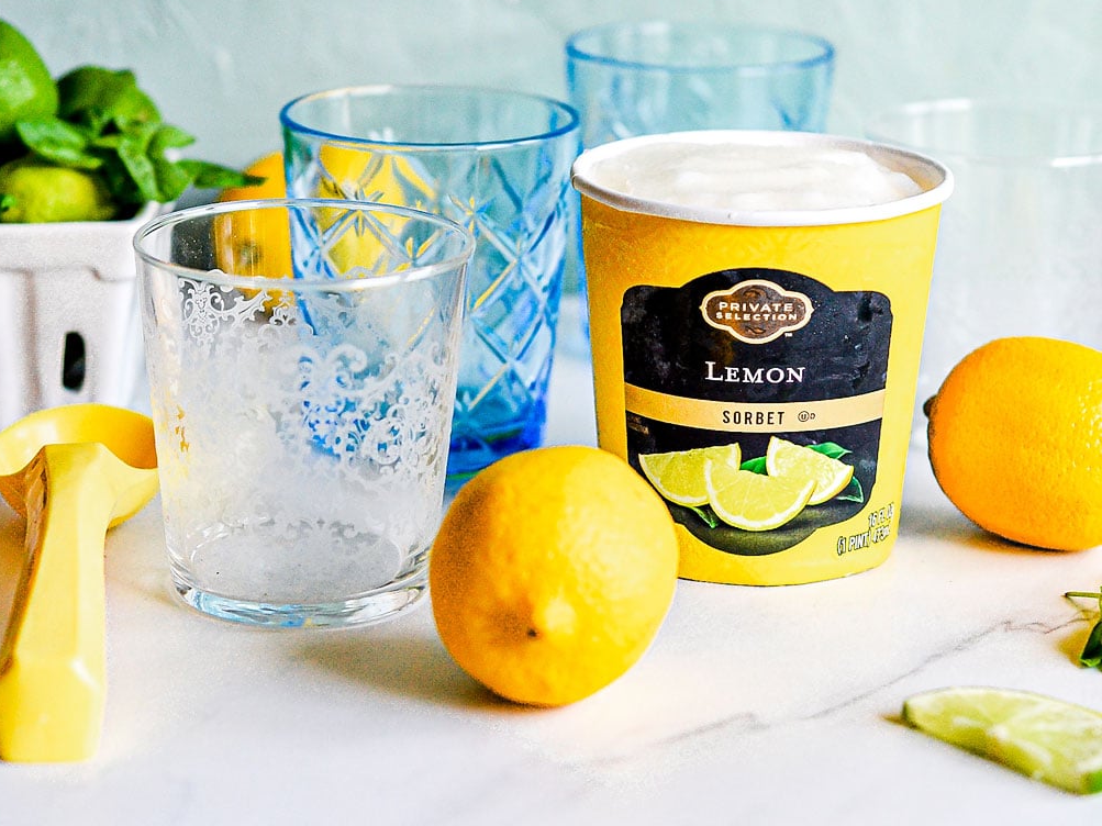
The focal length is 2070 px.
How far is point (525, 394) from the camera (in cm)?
60.8
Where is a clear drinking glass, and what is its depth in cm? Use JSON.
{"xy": [300, 402], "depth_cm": 50.8}
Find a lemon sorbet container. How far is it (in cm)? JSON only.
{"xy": [761, 348], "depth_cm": 51.5}
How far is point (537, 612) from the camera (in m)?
0.462
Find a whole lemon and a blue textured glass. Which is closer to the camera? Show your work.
Whole lemon: at (551, 572), depth: about 46.4 cm
Blue textured glass: at (475, 192), depth: about 57.5 cm
Comparison: 46.4 < 57.5
Answer: whole lemon
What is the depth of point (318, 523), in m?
0.524
